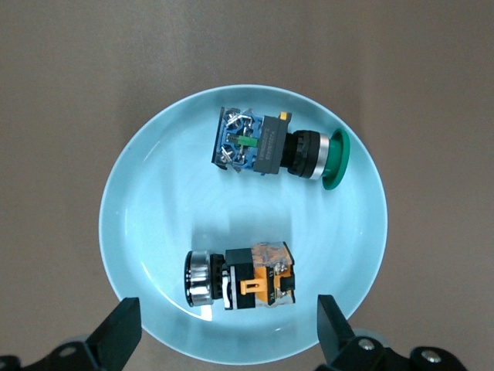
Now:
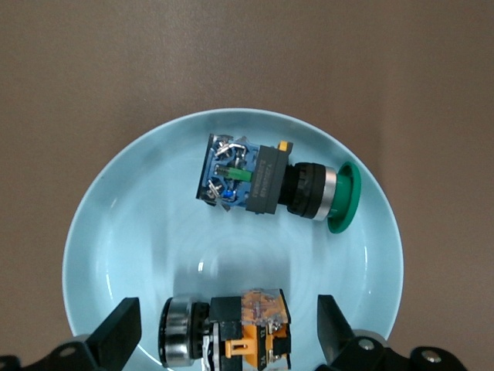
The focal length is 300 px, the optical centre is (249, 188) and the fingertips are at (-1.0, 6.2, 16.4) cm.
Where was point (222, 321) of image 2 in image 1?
[237, 265]
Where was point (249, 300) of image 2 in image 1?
[258, 250]
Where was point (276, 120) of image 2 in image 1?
[276, 94]
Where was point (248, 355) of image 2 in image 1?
[259, 292]
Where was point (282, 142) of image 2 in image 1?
[282, 113]
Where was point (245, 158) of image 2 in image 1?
[252, 127]
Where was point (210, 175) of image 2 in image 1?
[222, 143]
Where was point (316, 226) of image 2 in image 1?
[312, 184]
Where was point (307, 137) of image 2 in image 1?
[303, 108]
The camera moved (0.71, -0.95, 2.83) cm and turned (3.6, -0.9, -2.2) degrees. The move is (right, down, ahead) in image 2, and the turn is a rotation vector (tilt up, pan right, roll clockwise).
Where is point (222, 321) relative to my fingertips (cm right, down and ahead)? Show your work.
Same point in image 1: (237, 265)
Lens distortion: small
Corrected for the turn = (237, 265) rotated by (-3.6, 0.9, 2.2) degrees = (238, 285)
Shift in y = 285 − 321 = -36 px
Pixels from centre = 285 − 188 = 97 px
Depth = (focal length × move down − pixels from centre × move ahead) ÷ shift = (300 × (-0.95) − 97 × 2.83) ÷ (-36) = (-285 − 274.51) ÷ (-36) = -559.51 ÷ (-36) = 15.5 cm
Right of the camera = (x − centre x) × depth ÷ focal length = (222 − 249) × 15.5 ÷ 300 = -1.4 cm
Down from the camera = (y − centre y) × depth ÷ focal length = (321 − 188) × 15.5 ÷ 300 = 6.9 cm
From the fingertips = (right, down, depth) − fingertips = (-1.4, 6.9, 15.5) − (-1.0, 6.2, 16.4) = (-0.4, 0.7, -0.9) cm
Would closing now pinch that exact spot? yes
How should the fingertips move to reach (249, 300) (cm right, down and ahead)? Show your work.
Same point in image 1: (258, 250)
Lens distortion: small
Corrected for the turn = (258, 250) rotated by (-3.6, 0.9, 2.2) degrees = (260, 270)
Shift in y = 270 − 300 = -30 px
Pixels from centre = 270 − 188 = 82 px
Depth = (focal length × move down − pixels from centre × move ahead) ÷ shift = (300 × (-0.95) − 82 × 2.83) ÷ (-30) = (-285 − 232.06) ÷ (-30) = -517.06 ÷ (-30) = 17.2 cm
Right of the camera = (x − centre x) × depth ÷ focal length = (249 − 249) × 17.2 ÷ 300 = 0.0 cm
Down from the camera = (y − centre y) × depth ÷ focal length = (300 − 188) × 17.2 ÷ 300 = 6.4 cm
From the fingertips = (right, down, depth) − fingertips = (0.0, 6.4, 17.2) − (-1.0, 6.2, 16.4) = (1.0, 0.2, 0.8) cm
Would closing now pinch that exact spot? maybe
